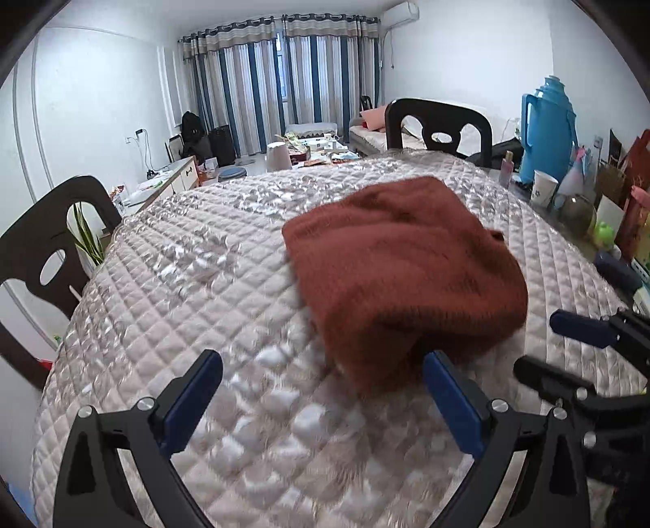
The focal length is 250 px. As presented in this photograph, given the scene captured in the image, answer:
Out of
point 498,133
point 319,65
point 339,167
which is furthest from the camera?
point 319,65

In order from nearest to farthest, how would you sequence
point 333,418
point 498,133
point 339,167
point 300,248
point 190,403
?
point 190,403 → point 333,418 → point 300,248 → point 339,167 → point 498,133

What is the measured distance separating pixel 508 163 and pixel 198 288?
716 mm

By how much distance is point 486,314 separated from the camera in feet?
0.42

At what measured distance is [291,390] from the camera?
16.4 centimetres

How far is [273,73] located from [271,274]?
13.518 feet

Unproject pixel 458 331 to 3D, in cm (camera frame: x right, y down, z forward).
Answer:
(8.2, 3.2, 13.1)

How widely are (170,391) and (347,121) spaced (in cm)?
460.4

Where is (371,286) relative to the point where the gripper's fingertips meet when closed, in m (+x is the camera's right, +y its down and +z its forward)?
(0.027, -0.031, 0.004)

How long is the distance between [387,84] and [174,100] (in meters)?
3.28

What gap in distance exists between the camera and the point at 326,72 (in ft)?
9.92

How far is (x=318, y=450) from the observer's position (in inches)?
5.12

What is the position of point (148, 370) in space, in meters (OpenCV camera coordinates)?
(-0.155, 0.082, 0.175)

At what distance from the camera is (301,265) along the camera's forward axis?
20.4cm

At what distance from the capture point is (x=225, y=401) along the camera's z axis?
6.17 inches

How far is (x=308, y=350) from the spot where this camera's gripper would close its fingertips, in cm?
6.4

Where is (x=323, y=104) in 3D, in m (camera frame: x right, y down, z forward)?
(0.033, -2.907, 3.435)

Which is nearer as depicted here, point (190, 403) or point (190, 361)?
point (190, 403)

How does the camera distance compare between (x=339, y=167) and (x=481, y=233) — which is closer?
(x=481, y=233)

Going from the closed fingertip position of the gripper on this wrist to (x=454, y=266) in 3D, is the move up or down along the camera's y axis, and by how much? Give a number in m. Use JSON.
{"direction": "up", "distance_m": 0.043}

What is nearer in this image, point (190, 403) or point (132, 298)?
point (190, 403)

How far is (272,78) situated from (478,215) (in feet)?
13.30

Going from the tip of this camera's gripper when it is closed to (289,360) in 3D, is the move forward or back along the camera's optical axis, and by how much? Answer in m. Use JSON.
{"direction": "forward", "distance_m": 0.052}

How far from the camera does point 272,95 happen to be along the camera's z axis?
121.56 inches

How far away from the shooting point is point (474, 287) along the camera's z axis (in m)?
0.14

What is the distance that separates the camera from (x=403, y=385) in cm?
16.1

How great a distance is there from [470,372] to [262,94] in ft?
13.82
